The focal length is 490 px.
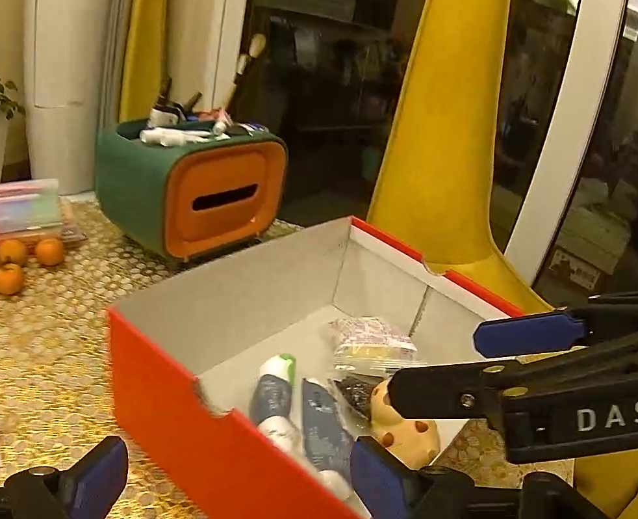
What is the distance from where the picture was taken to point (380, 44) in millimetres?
2287

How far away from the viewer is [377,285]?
49.2 cm

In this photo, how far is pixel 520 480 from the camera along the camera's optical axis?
372 millimetres

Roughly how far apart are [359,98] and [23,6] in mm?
1594

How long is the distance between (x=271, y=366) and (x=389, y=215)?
0.399 metres

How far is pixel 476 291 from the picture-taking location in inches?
16.71

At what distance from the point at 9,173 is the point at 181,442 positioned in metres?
1.734

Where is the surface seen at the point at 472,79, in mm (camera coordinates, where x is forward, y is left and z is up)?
(591, -207, 238)

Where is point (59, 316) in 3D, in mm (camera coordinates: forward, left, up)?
(425, 252, -51)

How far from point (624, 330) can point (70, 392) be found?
0.385 metres

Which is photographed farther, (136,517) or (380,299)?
(380,299)

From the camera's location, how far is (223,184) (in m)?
0.528

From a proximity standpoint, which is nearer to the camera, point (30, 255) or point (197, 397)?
point (197, 397)

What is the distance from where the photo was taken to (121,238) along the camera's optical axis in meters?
0.580

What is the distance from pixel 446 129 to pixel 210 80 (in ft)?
3.822

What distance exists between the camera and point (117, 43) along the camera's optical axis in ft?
4.541

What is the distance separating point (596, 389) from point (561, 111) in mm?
1029

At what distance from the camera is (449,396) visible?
0.167m

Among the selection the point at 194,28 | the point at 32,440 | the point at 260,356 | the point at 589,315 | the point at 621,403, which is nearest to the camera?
the point at 621,403

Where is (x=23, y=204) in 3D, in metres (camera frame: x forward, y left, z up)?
(0.507, 0.349, 0.077)

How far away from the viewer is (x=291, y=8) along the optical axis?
5.775 feet

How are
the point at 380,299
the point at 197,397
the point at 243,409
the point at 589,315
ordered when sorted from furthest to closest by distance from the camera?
1. the point at 380,299
2. the point at 243,409
3. the point at 197,397
4. the point at 589,315
